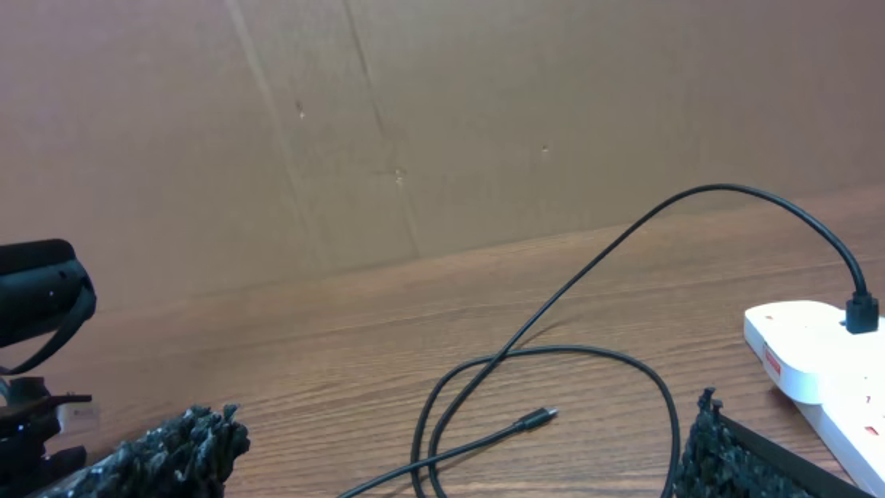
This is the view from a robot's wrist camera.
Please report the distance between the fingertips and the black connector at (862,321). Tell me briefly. 27.8 cm away.
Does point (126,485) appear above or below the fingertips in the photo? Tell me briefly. In the photo, point (126,485) is below the fingertips.
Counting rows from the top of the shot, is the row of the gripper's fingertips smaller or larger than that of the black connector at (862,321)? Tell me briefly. The row number is larger for the gripper's fingertips.
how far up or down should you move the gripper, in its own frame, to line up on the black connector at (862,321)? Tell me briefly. The gripper should go 6.8 cm down.
